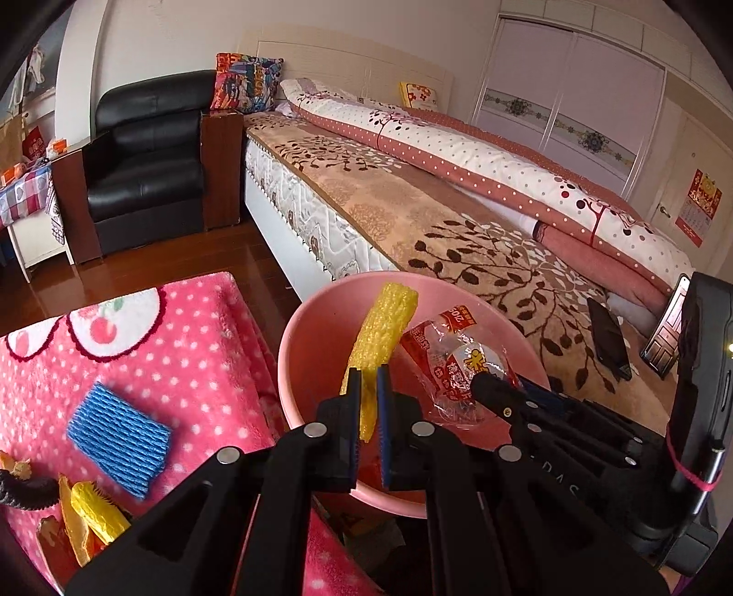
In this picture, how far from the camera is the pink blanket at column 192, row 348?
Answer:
Around 19.5 cm.
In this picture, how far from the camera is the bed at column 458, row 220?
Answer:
Around 45.6 cm.
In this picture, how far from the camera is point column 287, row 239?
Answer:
Around 80.2 cm.
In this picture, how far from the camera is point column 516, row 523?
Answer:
Around 4.1 cm.
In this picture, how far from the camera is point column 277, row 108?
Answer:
Around 127.4 cm.
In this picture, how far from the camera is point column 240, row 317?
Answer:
Around 24.8 cm.
